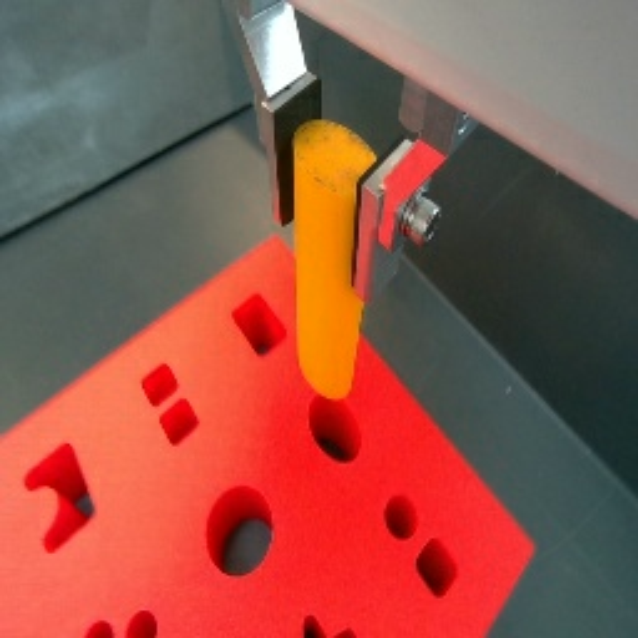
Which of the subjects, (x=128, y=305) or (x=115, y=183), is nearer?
(x=128, y=305)

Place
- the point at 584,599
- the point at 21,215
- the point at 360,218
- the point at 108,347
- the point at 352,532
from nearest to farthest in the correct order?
the point at 360,218, the point at 352,532, the point at 584,599, the point at 108,347, the point at 21,215

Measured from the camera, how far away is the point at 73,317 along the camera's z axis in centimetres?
32.3

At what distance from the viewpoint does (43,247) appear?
14.03 inches

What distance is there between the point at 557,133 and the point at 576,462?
0.28m

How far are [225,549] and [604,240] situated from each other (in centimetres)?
26.8

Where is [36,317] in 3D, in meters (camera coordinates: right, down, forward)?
(-0.230, -0.001, 0.322)

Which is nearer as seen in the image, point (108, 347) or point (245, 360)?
point (245, 360)

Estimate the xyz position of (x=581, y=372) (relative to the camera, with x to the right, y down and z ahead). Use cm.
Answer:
(18.9, 2.8, 27.0)

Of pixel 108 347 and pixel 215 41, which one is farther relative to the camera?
pixel 215 41

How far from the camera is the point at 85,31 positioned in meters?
0.38

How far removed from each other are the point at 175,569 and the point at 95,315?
196 millimetres

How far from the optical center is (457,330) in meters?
0.33

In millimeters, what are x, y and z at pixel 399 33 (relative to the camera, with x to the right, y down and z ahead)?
(17, -41, 75)

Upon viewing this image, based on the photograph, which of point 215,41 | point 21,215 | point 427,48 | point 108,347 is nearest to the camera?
point 427,48

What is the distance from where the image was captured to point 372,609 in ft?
0.63

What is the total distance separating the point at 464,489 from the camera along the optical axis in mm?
219

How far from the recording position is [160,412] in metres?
0.23

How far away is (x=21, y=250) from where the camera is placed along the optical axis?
0.35 metres

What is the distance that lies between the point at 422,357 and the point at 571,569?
14.1cm

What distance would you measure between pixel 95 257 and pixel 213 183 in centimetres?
12.4

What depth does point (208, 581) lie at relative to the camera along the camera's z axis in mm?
195

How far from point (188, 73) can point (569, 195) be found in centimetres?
38.0
